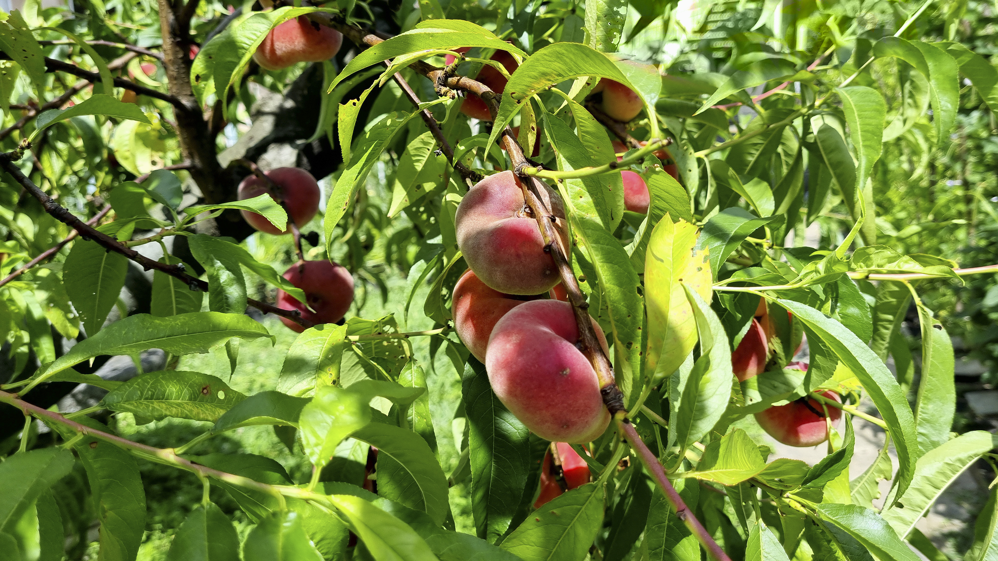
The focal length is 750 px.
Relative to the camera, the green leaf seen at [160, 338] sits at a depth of 35.0cm.
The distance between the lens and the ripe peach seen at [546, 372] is 33.1cm.
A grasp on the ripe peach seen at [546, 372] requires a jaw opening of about 6.7cm.
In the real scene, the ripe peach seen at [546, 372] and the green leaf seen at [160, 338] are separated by 18.0cm, point to point.
